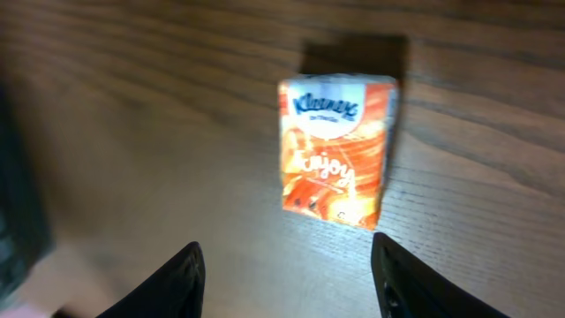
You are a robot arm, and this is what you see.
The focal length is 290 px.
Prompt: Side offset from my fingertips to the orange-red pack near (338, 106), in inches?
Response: right: 1.0

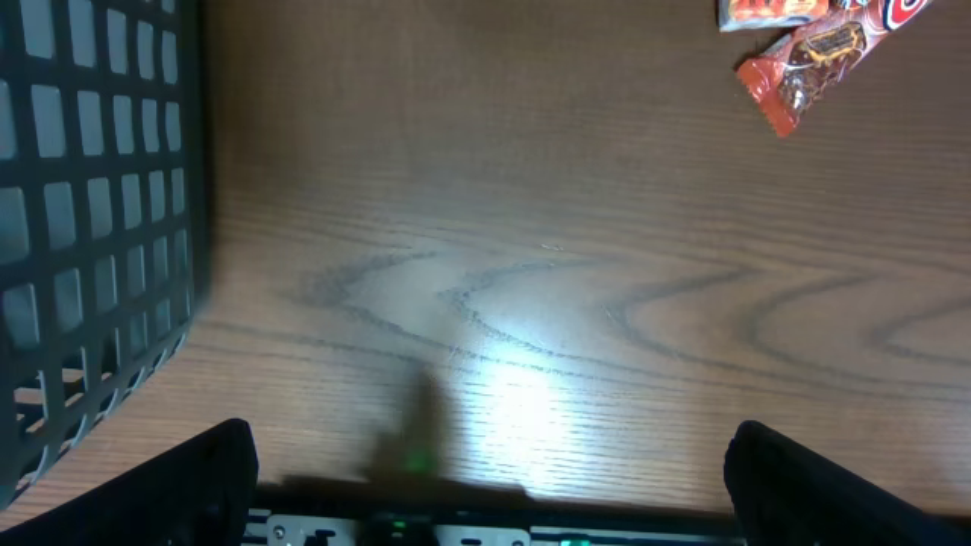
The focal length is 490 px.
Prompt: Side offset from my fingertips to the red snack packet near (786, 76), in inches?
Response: right: 7.2

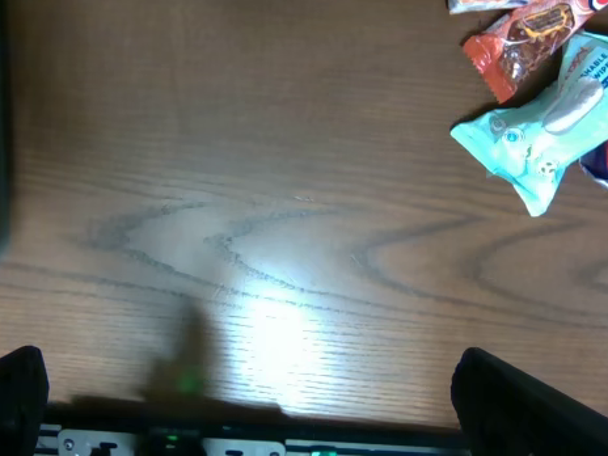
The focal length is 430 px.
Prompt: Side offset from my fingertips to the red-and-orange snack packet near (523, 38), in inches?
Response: right: 7.5

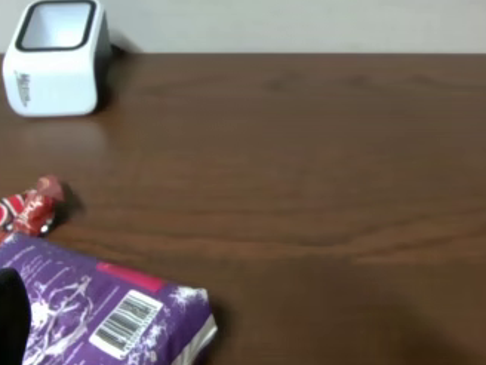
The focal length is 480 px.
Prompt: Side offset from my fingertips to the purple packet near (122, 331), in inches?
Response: left: 2.3

